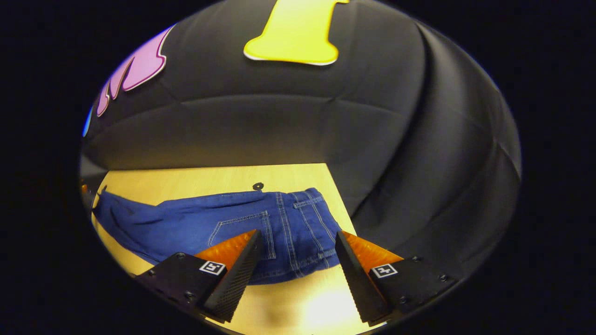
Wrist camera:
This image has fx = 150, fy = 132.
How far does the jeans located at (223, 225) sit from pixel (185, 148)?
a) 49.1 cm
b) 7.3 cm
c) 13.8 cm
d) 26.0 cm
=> d
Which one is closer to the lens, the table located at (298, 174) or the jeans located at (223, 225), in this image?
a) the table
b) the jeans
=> b
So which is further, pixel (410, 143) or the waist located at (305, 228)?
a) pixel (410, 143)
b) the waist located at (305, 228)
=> a
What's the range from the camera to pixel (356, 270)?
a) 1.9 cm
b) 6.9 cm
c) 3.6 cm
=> b
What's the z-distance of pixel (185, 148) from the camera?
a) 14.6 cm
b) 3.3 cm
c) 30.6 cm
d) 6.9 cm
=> c
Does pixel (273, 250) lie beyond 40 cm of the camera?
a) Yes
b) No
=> b
